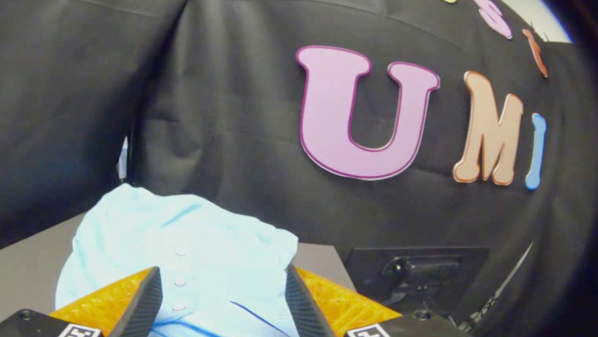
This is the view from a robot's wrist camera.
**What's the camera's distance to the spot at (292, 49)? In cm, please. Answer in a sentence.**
Along the camera's viewing axis, the spot at (292, 49) is 46.6 cm out.

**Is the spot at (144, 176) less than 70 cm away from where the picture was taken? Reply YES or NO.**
YES

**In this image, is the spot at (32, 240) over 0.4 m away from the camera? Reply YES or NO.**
NO

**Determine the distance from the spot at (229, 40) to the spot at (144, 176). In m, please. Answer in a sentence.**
In the real scene, the spot at (229, 40) and the spot at (144, 176) are separated by 0.364 m, point to point.

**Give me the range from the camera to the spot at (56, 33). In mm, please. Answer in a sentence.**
The estimated depth of the spot at (56, 33) from the camera is 174 mm.

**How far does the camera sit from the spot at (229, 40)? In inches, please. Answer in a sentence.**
The spot at (229, 40) has a depth from the camera of 17.1 in.

